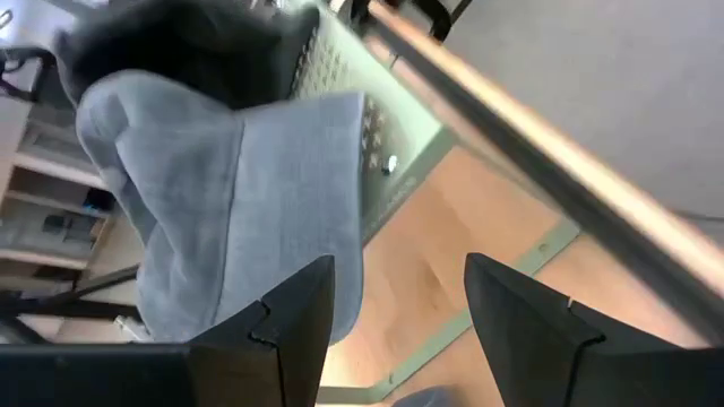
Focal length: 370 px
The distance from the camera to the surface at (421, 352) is 310mm.
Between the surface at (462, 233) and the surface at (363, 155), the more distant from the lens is the surface at (462, 233).
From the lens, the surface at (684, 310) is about 186mm away.
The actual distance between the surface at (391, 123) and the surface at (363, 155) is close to 23mm.
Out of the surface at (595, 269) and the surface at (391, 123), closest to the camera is the surface at (391, 123).
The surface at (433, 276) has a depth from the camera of 324mm.
